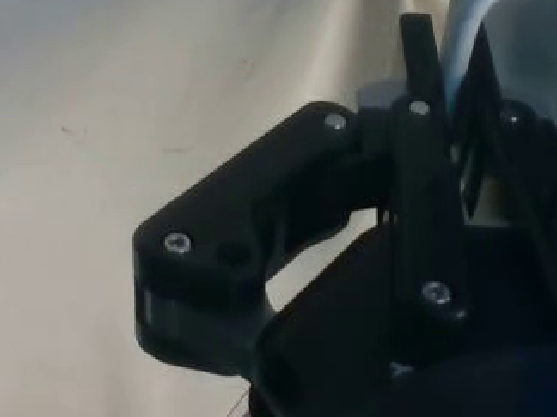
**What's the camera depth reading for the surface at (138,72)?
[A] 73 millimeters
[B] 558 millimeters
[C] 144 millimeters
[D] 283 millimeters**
B

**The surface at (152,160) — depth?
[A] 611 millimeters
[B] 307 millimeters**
A

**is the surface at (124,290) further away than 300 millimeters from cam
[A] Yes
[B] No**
A

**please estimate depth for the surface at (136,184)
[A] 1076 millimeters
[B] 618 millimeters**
B

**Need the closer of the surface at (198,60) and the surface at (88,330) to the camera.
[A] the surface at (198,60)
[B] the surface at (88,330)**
A

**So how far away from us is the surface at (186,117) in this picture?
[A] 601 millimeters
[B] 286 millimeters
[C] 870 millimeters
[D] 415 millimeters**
A

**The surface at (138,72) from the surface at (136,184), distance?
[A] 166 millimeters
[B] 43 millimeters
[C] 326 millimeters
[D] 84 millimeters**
D

